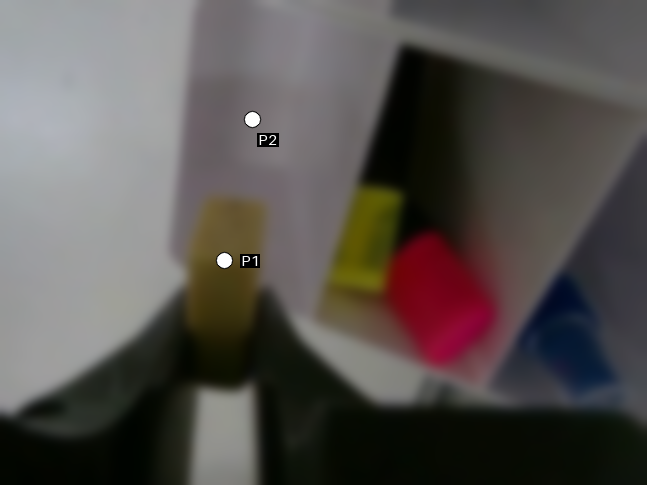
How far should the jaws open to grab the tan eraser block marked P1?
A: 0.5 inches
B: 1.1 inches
A
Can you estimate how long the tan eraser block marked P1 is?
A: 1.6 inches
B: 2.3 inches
A
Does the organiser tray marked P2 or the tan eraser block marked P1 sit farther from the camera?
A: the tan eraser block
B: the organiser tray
B
